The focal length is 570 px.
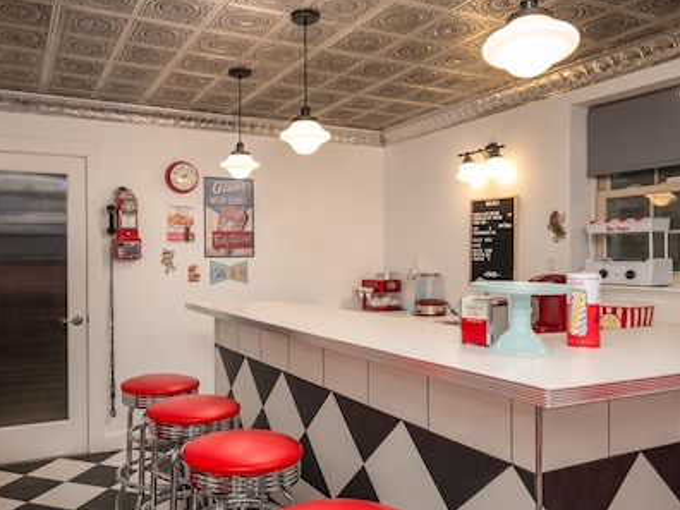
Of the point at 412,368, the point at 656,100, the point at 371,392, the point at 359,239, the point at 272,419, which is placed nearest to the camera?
the point at 412,368

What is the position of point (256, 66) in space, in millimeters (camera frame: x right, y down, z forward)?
(-509, -1140, 3417)

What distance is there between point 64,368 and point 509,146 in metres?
3.50

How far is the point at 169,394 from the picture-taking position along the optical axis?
2674 millimetres

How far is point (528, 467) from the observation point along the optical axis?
143 cm

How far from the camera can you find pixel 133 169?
411 cm

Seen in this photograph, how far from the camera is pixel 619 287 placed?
3.55m

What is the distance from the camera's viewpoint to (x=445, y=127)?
4.65 metres

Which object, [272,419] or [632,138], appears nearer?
[272,419]

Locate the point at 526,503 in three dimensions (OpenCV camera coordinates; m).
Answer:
(0.44, 0.60, 1.44)

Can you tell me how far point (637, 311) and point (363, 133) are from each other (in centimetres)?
286

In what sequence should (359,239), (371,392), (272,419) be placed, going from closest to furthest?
(371,392) → (272,419) → (359,239)

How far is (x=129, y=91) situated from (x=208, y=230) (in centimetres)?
120

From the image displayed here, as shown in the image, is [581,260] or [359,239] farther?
[359,239]

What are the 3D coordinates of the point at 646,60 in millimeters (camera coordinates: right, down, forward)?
(1642, -1053, 3343)

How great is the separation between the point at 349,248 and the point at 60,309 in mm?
2473

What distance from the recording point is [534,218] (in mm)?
3960

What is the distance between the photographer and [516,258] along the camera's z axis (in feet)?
13.3

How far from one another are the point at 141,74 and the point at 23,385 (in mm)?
2261

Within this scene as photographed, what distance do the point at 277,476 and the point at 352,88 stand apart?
2892mm

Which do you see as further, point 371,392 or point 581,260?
point 581,260

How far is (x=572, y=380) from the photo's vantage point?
129 cm

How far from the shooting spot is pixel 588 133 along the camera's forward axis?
3.80 meters
